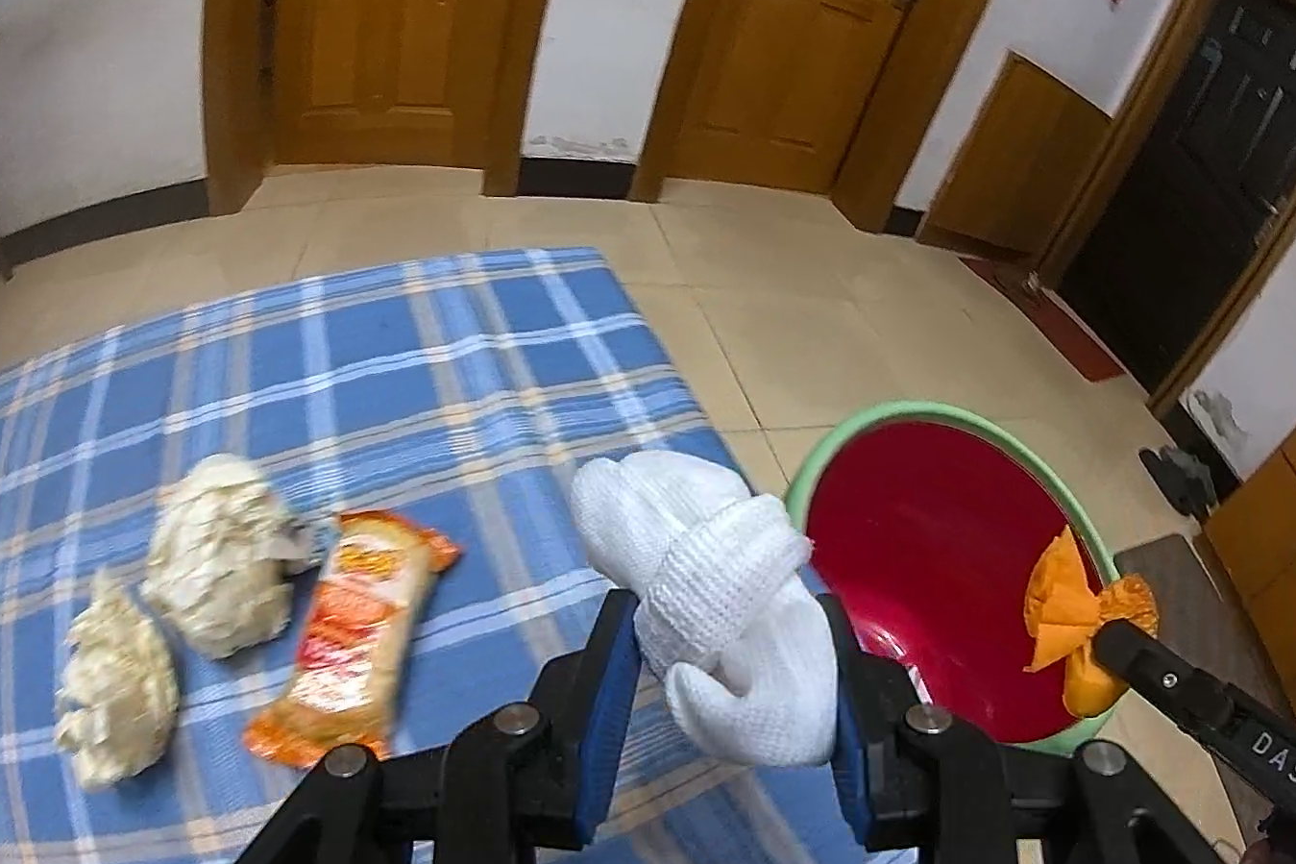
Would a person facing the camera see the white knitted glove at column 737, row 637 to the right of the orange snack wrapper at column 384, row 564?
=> no
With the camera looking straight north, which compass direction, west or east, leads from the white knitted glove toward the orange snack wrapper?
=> west
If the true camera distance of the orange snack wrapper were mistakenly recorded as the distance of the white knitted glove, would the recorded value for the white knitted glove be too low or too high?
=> too high
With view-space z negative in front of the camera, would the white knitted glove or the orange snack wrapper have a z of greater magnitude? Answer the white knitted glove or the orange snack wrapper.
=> the orange snack wrapper
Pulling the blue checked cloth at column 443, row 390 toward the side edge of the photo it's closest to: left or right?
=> left
